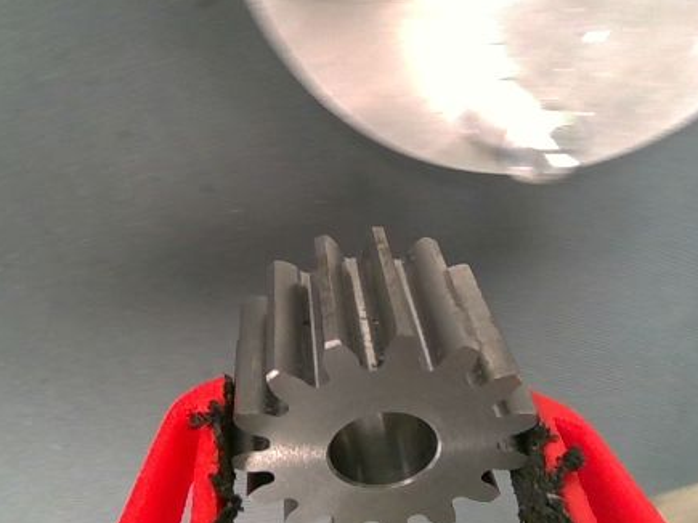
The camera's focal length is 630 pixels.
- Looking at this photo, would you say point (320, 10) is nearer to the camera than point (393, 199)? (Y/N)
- Y
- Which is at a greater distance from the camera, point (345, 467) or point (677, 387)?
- point (677, 387)
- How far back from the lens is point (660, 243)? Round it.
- 0.17 metres
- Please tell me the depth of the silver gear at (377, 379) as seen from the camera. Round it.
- 0.08 metres
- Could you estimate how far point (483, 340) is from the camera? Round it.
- 0.09 metres
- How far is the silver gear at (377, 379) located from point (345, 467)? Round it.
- 0.02 metres
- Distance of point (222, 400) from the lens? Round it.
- 0.09 metres
